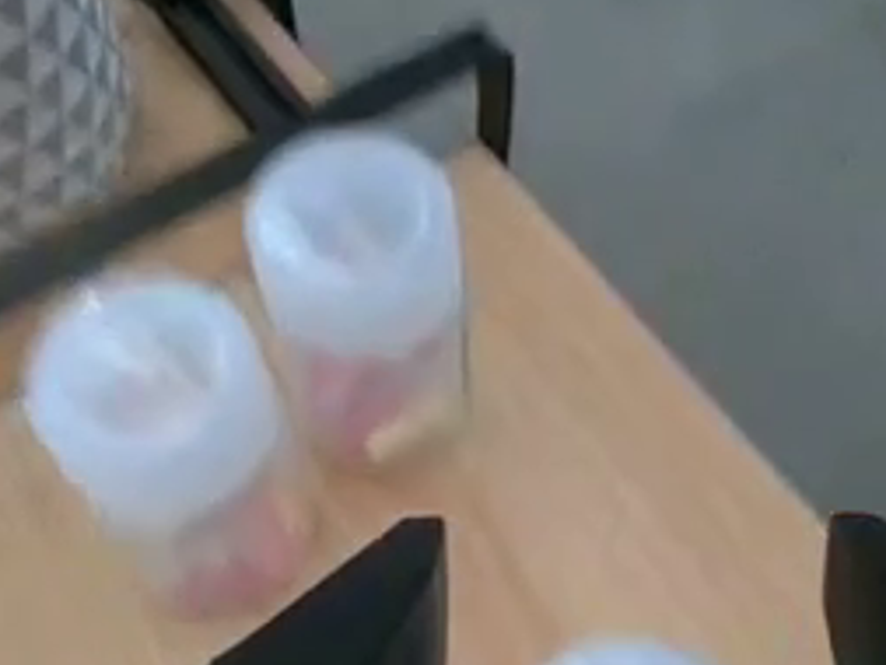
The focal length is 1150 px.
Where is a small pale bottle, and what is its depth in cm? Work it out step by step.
Pixel: (351, 208)
Edge pixels: (266, 311), (460, 279)
Span in pixels = √((460 - 266)² + (311 - 279)²) = 197 px
Real span ≈ 2.9 cm
Distance = focal length · real span / span in pixels = 1150 · 2.9 / 197 = 16.9 cm
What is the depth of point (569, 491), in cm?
21.5
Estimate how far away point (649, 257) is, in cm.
137.8
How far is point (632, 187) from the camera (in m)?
1.43
